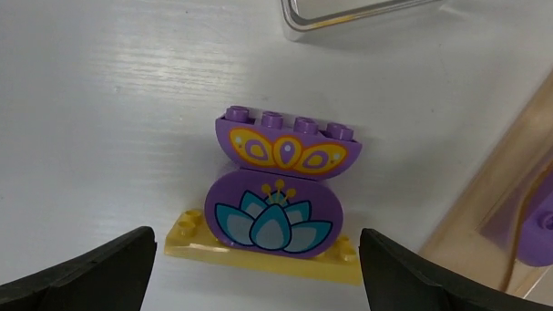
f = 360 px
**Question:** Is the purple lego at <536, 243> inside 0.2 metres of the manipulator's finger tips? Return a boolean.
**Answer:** true

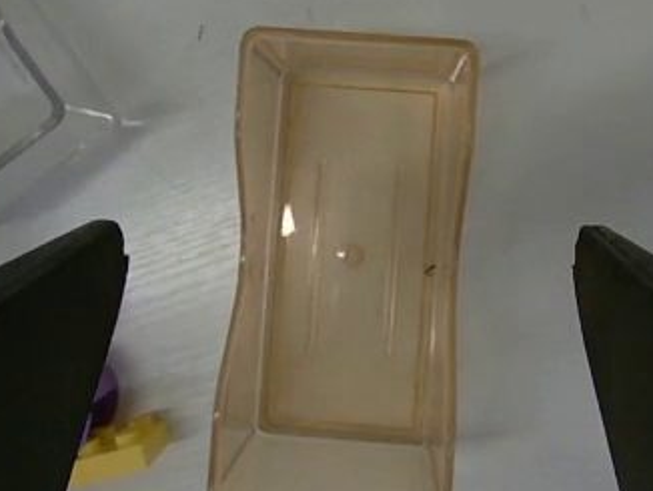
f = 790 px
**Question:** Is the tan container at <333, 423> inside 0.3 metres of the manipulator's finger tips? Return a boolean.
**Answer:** true

